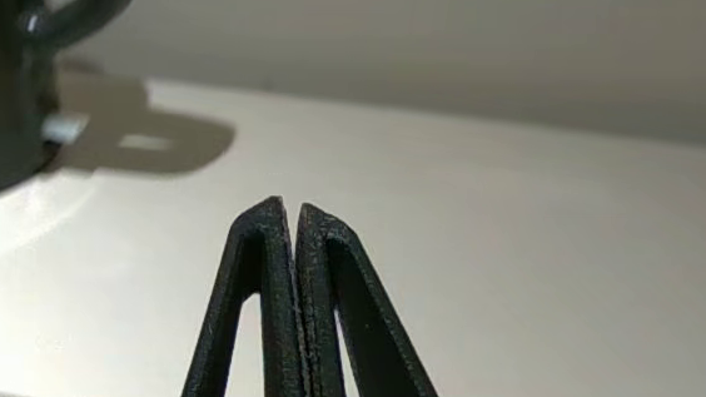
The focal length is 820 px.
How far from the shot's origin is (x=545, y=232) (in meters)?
0.415

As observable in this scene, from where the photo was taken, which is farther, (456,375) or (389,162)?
(389,162)

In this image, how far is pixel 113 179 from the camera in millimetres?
418

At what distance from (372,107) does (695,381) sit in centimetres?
24.4

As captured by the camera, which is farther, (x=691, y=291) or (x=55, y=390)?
(x=691, y=291)

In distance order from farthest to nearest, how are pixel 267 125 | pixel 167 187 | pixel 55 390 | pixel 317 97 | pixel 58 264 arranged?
pixel 317 97, pixel 267 125, pixel 167 187, pixel 58 264, pixel 55 390

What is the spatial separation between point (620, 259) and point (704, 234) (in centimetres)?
5.3

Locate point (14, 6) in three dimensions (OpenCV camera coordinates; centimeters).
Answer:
(-15.8, -9.0, 36.6)

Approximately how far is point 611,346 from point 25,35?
0.297m

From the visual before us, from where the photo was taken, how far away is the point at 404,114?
50.2cm

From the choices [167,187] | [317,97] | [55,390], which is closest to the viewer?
[55,390]

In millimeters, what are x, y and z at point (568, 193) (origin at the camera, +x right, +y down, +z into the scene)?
(109, -2, 445)

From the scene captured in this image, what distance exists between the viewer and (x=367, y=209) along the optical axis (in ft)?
1.371

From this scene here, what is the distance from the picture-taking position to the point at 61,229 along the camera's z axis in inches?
14.95

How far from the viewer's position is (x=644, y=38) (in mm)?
506

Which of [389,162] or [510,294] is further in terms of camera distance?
[389,162]

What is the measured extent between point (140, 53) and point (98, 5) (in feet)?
0.612

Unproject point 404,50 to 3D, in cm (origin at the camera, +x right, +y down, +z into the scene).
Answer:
(3.0, -9.1, 52.7)

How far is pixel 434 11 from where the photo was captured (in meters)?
0.512

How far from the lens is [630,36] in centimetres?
50.6

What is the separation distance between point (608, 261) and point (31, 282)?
0.873 feet

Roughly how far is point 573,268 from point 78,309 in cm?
22.6

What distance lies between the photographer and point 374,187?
1.424 feet
